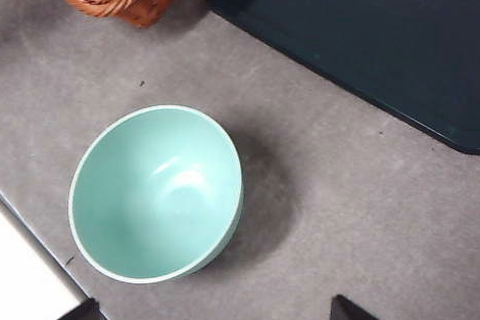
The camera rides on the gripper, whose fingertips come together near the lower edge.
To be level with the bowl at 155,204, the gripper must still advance 22 centimetres.
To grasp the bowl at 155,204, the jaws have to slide left.
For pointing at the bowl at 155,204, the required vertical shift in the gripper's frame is down.
